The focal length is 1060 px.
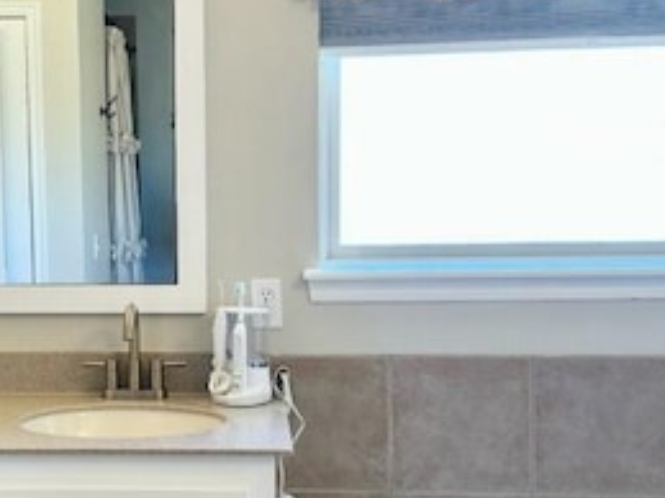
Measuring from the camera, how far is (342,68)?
8.26ft

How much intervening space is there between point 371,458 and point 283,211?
59 centimetres

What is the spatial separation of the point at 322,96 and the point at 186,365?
690mm

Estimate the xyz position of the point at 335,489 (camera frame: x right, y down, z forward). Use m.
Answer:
(0.00, 0.55, 2.44)

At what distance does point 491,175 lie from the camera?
258 centimetres

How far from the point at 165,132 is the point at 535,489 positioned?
1.16m

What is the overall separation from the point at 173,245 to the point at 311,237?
316mm

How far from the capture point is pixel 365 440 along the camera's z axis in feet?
8.02

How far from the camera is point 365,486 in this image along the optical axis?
8.02 feet

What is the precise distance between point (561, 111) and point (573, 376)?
612mm

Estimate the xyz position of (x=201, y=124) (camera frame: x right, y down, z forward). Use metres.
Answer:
(-0.30, -0.28, 2.38)

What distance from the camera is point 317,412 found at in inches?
95.9

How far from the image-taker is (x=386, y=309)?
245cm

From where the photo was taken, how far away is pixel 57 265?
238 centimetres

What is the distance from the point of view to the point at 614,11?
2483 millimetres

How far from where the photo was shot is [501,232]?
259 cm

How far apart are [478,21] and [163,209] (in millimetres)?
820

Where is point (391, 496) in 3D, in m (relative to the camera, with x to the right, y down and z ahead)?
(0.13, 0.56, 2.45)
